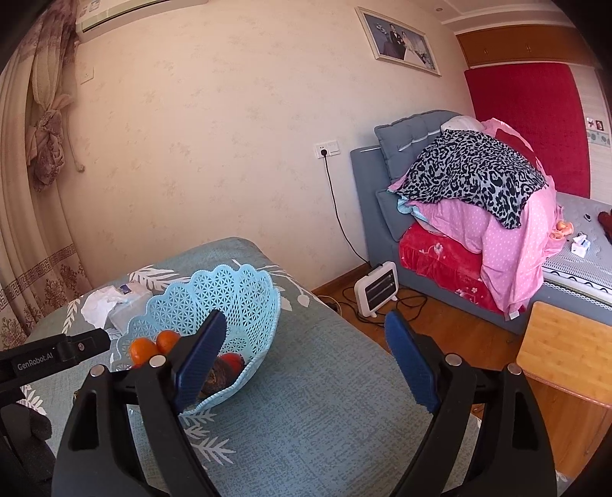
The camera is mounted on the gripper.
<question>Which of these is closer to the viewer: the point at column 303, row 186 or the point at column 466, row 385?</question>
<answer>the point at column 466, row 385</answer>
<question>Which of these is closer to the viewer: the point at column 240, row 326 or the point at column 454, row 370?</question>
<answer>the point at column 454, row 370</answer>
<question>Which of these is closer to the viewer: the point at column 163, row 87 or the point at column 374, row 155?</question>
<answer>the point at column 163, row 87</answer>
<question>Camera-to-point at column 271, row 386 range in centimeters?</question>
<answer>18.8 cm</answer>
<question>Based on this photo, what's the distance between the point at column 466, row 385 and the point at column 163, row 87 in centimeters?</question>
<answer>139.8 cm</answer>
<question>Quick check: how far is the point at column 454, row 370 from the point at column 271, row 386 in centimeters?</question>
<answer>17.2 cm</answer>
<question>How far is the point at column 240, row 326 from the point at column 374, row 155 in centimeters?</question>
<answer>141.9 cm</answer>
